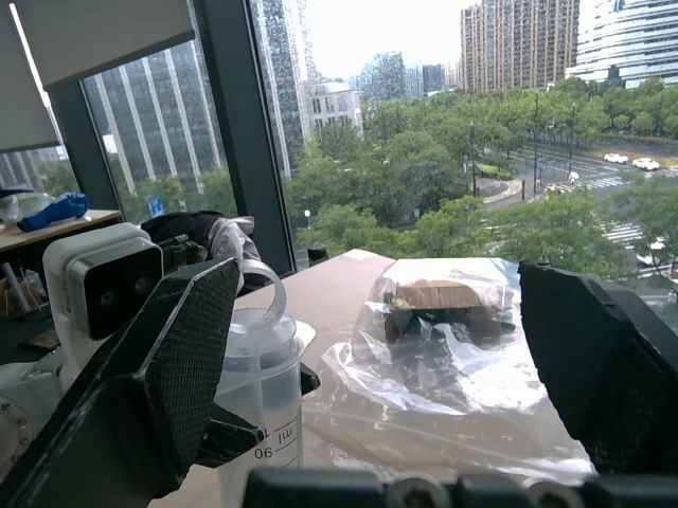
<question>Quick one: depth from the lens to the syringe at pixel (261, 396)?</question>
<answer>~235mm</answer>
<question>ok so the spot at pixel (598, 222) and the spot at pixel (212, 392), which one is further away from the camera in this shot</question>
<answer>the spot at pixel (598, 222)</answer>
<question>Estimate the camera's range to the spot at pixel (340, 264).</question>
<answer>~802mm</answer>
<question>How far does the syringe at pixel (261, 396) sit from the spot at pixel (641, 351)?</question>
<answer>~204mm</answer>
